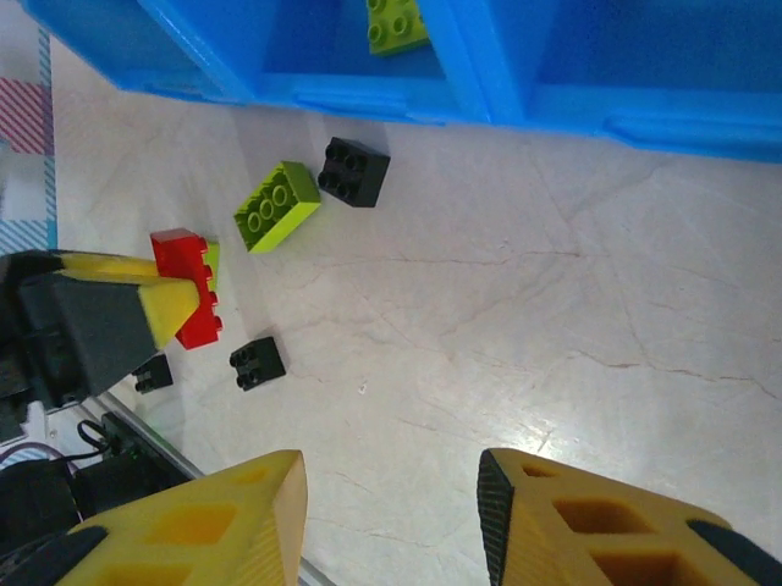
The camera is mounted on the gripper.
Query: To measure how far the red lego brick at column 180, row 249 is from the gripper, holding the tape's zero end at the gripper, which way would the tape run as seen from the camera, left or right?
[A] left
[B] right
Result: A
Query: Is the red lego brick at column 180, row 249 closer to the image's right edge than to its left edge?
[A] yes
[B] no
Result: B
